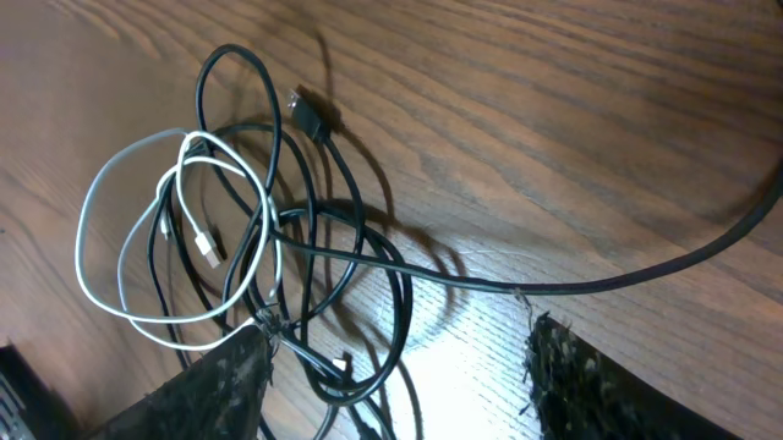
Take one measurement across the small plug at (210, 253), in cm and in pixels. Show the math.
True size ≈ 2.7 cm
Opposite edges: (200, 232), (216, 265)
Size in the image = √((216 − 200)² + (265 − 232)²) = 37 px
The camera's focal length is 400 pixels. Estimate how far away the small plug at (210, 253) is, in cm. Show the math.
Distance = focal length × true size / size in the image = 400 × 2.7 / 37 = 29.2 cm
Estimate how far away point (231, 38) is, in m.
0.274
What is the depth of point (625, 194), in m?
0.171
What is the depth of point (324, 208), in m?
0.241
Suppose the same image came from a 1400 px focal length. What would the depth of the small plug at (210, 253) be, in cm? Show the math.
Distance = focal length × true size / size in the image = 1400 × 2.7 / 37 = 102.2 cm
